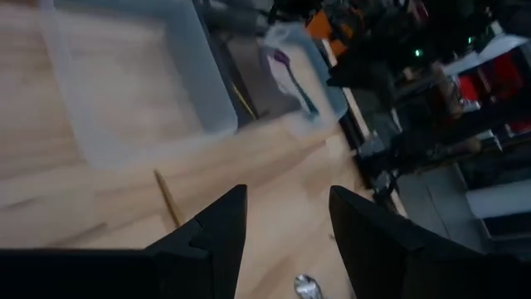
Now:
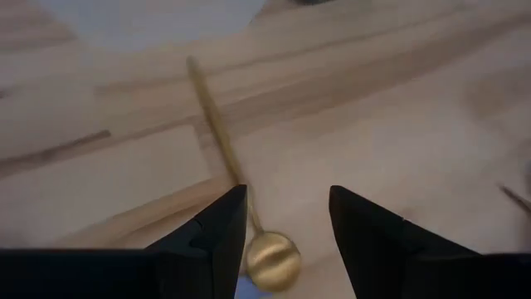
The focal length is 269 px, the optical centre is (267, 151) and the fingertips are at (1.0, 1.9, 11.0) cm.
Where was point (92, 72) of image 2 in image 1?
[94, 182]
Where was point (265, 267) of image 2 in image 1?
out of view
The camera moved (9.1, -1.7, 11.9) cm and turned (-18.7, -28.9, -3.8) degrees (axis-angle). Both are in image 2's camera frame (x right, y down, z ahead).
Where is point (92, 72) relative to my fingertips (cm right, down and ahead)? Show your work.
Match in image 1: (94, 182)
Lens distortion: small
Corrected for the turn = (94, 182) rotated by (18.7, 28.9, 3.8) degrees = (249, 88)
Disparity in x = 249 - 92 = 157 px
Pixels from centre = 249 - 267 = -18 px
Depth = (focal length · move right - pixels from centre · move ahead) / disparity = (269 · 9.1 - (-18) · 11.9) / 157 = (2447.9 - (-214.2)) / 157 = 2662.1 / 157 = 17.0 cm
Right of the camera = (x - centre x) · depth / focal length = (92 - 267) · 17.0 / 269 = -11.1 cm
Down from the camera = (y - centre y) · depth / focal length = (72 - 151) · 17.0 / 269 = -5.0 cm
Offset = (right, down, depth) - fingertips = (-11.1, -5.0, 17.0) - (1.0, 1.9, 11.0) = (-12.1, -6.9, 6.0) cm
Would closing now pinch that exact spot? no
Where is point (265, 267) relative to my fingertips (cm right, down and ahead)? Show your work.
Match in image 1: out of view, so can't triangulate
Estimated depth ≈ 19.0 cm
Right of the camera = (x - centre x) · depth / focal length = (265 - 267) · 19.0 / 269 = -0.1 cm
Down from the camera = (y - centre y) · depth / focal length = (267 - 151) · 19.0 / 269 = 8.2 cm
Offset = (right, down, depth) - fingertips = (-0.1, 8.2, 19.0) - (1.0, 1.9, 11.0) = (-1.1, 6.3, 8.0) cm
Would closing now pinch that exact spot? no
